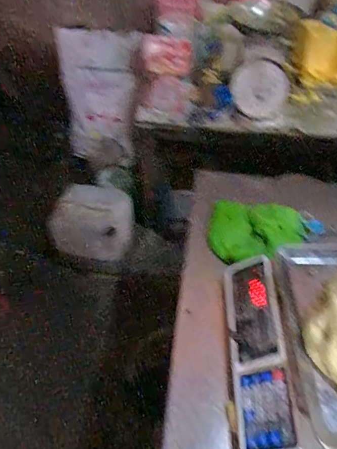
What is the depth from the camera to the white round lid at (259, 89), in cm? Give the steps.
Opposite edges: (259, 58), (259, 120)
Actual span across the line of sight ≈ 20.3 cm
Span in pixels = 120 − 58 = 62 px
Focal length ≈ 400 px
Depth = focal length × actual span / span in pixels = 400 × 20.3 / 62 = 131.0 cm
